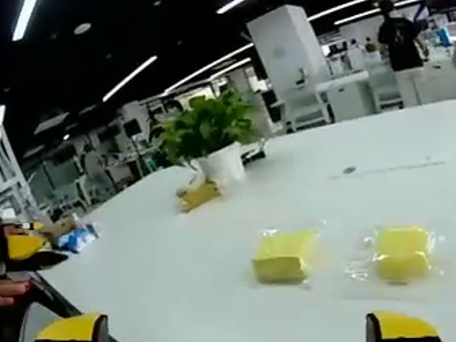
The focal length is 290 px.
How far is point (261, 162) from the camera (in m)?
1.119
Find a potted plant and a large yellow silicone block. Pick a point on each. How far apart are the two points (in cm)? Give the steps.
Potted plant: pixel (209, 133), depth ≈ 87.0 cm
Large yellow silicone block: pixel (283, 257), depth ≈ 40.9 cm
Gap in the image plane ≈ 32.0 cm
Depth gap = 87.0 - 40.9 = 46.1 cm
Distance = √(gap in the image plane² + depth gap²) = √(32.0² + 46.1²) = 56.1 cm
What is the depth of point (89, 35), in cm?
323.6
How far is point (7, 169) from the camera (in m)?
1.867
